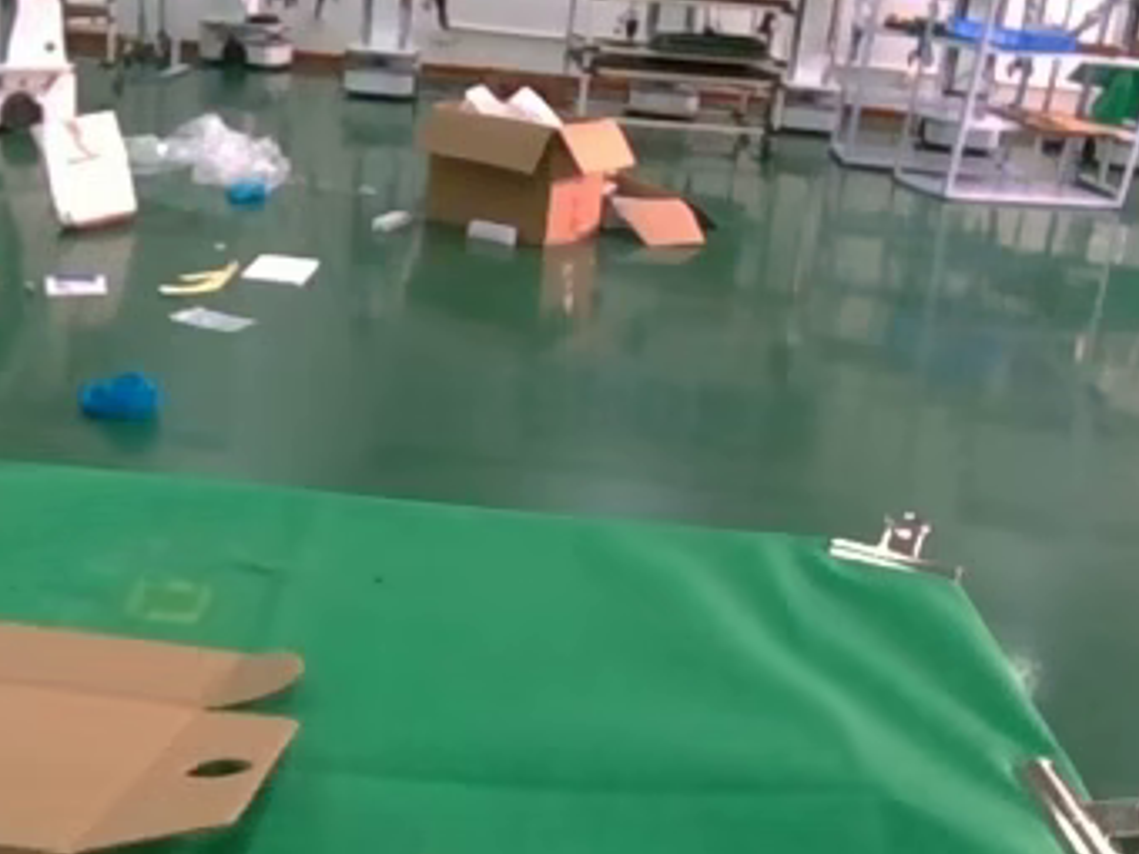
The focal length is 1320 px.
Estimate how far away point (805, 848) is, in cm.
52.5
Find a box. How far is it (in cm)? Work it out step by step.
Location: (514, 172)
Edge pixels: (430, 167), (603, 186)
Size in the image = √((603 − 430)² + (186 − 167)²) = 174 px
Actual size ≈ 58.3 cm
Depth = focal length × actual size ÷ size in the image = 1320 × 58.3 ÷ 174 = 442.3 cm
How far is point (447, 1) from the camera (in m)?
6.71
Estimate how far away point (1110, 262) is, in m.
4.85
